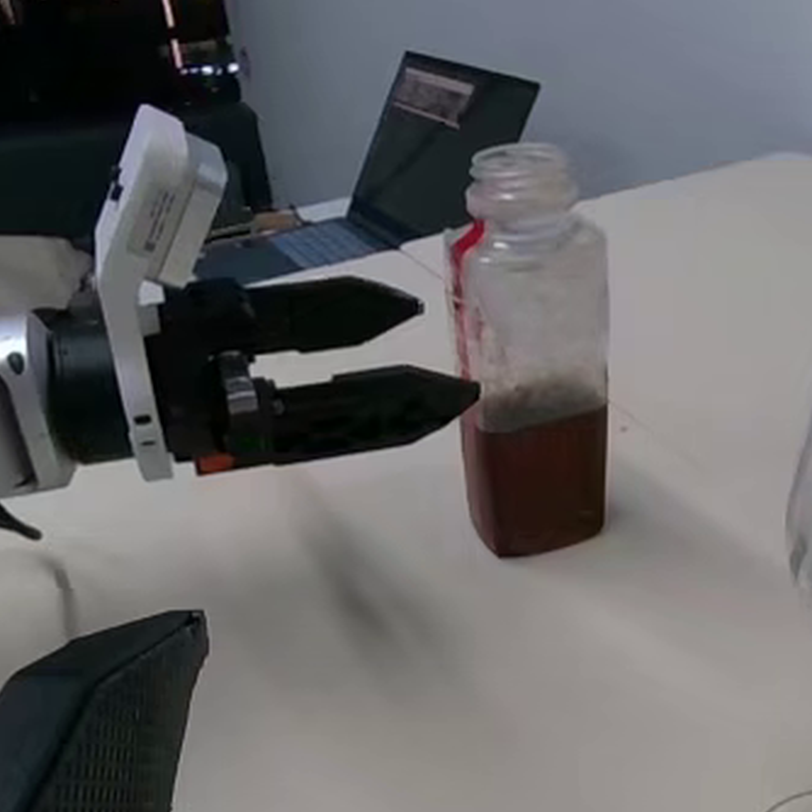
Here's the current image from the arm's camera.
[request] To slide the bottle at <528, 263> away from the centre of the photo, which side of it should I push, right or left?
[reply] left
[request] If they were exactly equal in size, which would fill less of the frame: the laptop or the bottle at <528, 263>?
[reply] the laptop
